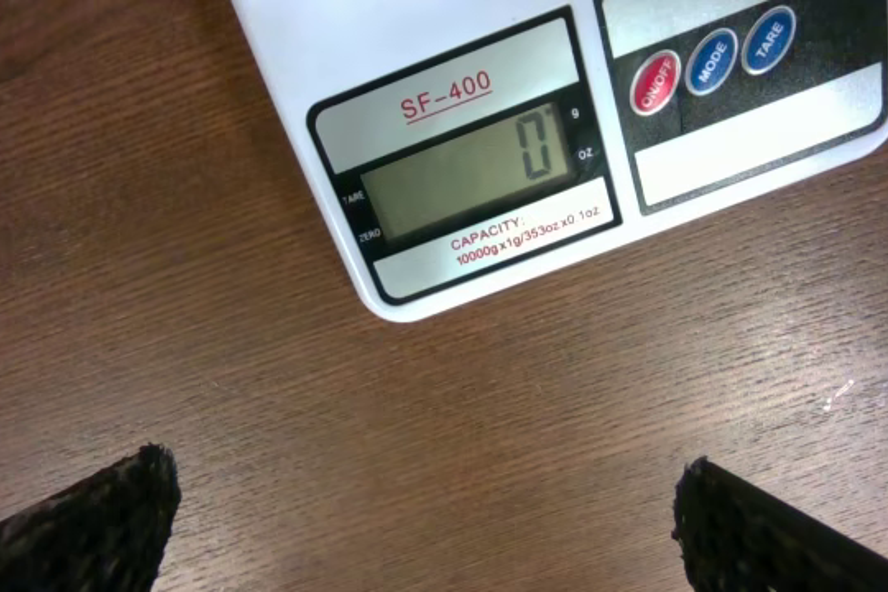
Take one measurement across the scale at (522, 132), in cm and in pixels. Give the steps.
Real span ≈ 14.7 cm
Edge pixels: (300, 160), (851, 160)
Span in pixels = 851 − 300 = 551 px
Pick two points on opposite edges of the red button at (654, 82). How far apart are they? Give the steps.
Real span ≈ 1.1 cm
Edge pixels: (636, 73), (673, 91)
Span in pixels = √((673 − 636)² + (91 − 73)²) = 41 px
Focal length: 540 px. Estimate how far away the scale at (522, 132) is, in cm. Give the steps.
Distance from the camera = focal length × real span ÷ span in pixels = 540 × 14.7 ÷ 551 = 14.4 cm
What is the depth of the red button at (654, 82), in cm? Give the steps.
Distance from the camera = focal length × real span ÷ span in pixels = 540 × 1.1 ÷ 41 = 14.5 cm
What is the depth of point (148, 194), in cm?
15.6
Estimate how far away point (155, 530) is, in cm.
9.0
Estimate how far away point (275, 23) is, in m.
0.124
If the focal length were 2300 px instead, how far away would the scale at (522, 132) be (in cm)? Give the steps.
Distance from the camera = focal length × real span ÷ span in pixels = 2300 × 14.7 ÷ 551 = 61.4 cm
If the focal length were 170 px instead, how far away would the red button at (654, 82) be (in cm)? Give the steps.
Distance from the camera = focal length × real span ÷ span in pixels = 170 × 1.1 ÷ 41 = 4.6 cm
